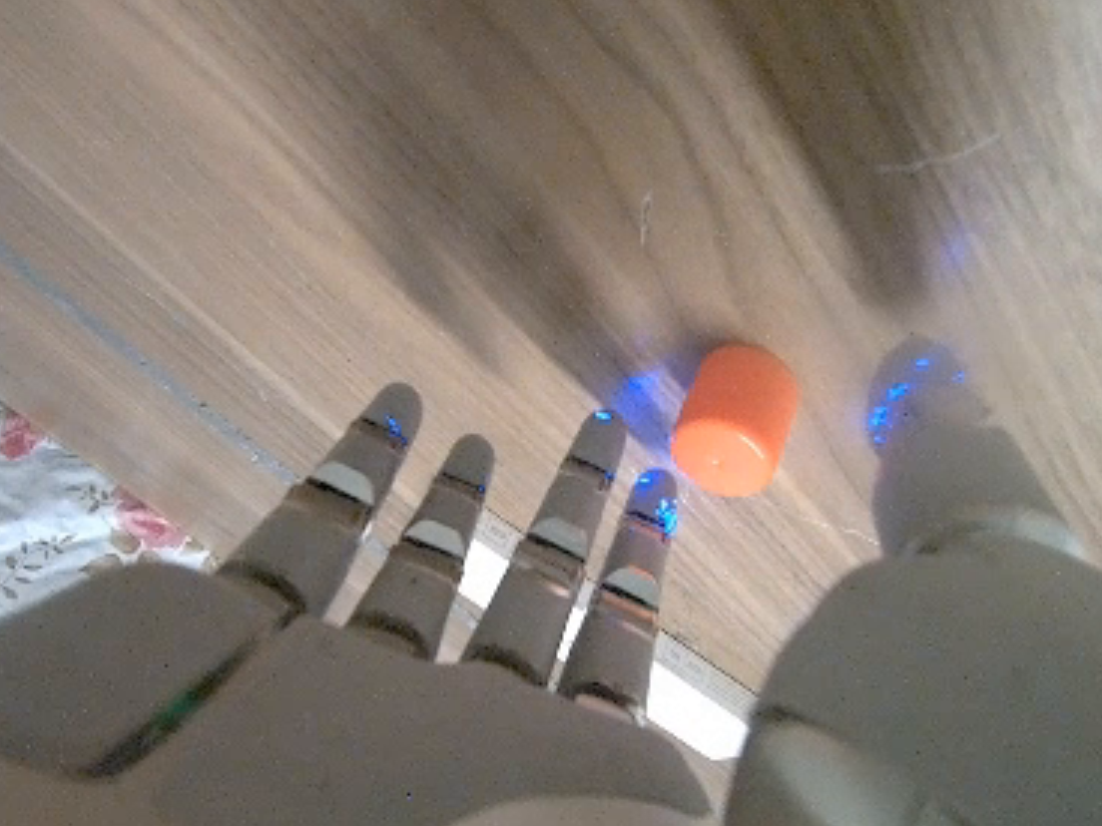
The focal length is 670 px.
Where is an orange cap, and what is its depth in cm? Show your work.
Position in the image: (741, 405)
Edges: (687, 403), (786, 438)
Size in the image = sqrt((786 - 687)^2 + (438 - 403)^2) = 105 px
Physical size ≈ 2.4 cm
Depth = focal length * physical size / size in the image = 670 * 2.4 / 105 = 15.3 cm
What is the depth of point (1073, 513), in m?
0.161
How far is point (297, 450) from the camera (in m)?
0.330
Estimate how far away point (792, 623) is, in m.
0.252
